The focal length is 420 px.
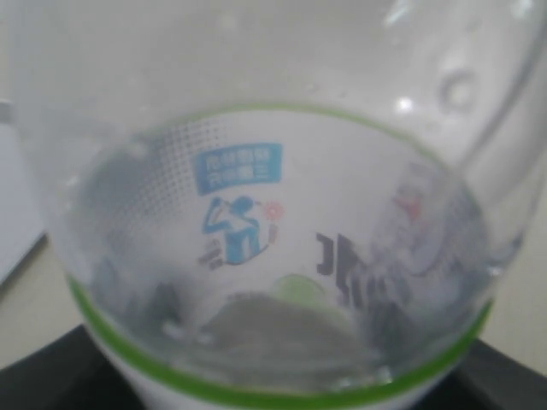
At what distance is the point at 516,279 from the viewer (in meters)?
0.222

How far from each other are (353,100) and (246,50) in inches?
3.61

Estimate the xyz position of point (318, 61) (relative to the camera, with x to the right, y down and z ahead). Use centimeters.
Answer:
(3.7, -9.8, 33.2)

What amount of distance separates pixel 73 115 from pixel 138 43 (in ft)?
0.238

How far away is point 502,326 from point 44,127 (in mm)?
317

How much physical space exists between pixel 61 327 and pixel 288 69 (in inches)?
9.17

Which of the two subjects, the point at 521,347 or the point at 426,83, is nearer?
the point at 521,347

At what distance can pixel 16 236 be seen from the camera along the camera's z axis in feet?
0.872

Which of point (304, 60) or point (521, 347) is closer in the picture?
point (521, 347)

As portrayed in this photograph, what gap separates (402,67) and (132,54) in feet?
0.681

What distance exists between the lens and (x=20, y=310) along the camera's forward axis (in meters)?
0.231

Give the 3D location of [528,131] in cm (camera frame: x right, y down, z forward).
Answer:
(18.9, -4.0, 31.3)

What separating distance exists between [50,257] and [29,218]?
40 millimetres

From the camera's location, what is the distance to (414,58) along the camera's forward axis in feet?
1.096

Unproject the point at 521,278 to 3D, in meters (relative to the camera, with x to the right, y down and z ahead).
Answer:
(0.131, 0.049, 0.223)

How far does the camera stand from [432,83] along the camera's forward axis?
330 mm

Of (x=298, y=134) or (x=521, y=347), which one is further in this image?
(x=298, y=134)

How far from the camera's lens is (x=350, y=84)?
1.085ft

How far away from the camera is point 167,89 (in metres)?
0.320

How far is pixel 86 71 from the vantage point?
12.48 inches

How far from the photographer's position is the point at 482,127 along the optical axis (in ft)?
1.035
